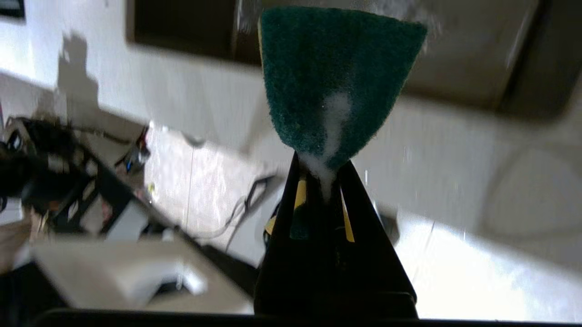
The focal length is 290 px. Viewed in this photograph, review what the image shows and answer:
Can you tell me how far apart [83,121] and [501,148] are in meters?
2.435

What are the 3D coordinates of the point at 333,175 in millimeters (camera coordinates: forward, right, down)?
(100, 14, 4)

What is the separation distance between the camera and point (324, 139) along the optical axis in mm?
97

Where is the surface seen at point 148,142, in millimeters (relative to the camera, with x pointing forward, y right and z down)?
(1775, -872, -124)

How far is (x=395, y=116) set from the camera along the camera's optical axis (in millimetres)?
265

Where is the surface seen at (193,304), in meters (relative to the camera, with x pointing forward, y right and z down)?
(0.335, -0.114, 0.163)

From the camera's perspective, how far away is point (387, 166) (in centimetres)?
27.7

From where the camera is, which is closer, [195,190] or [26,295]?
[26,295]

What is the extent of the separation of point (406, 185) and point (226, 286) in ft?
0.966

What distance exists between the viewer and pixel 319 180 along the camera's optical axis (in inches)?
3.94

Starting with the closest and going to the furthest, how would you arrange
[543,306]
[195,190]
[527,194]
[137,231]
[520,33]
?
[527,194] < [520,33] < [137,231] < [543,306] < [195,190]

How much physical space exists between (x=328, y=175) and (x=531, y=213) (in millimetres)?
231

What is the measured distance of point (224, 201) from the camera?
1522mm

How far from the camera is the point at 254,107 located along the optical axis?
0.328 meters

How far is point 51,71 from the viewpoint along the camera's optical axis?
521 millimetres

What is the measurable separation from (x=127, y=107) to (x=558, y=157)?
501 millimetres

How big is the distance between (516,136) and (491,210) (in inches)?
2.56

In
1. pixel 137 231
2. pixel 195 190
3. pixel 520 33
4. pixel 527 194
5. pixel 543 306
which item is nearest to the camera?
pixel 527 194

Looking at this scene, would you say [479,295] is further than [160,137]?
No

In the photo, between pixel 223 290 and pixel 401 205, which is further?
pixel 223 290

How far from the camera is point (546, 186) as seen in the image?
0.228m

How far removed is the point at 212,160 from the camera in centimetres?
155.4

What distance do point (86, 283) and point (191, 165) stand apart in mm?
1424
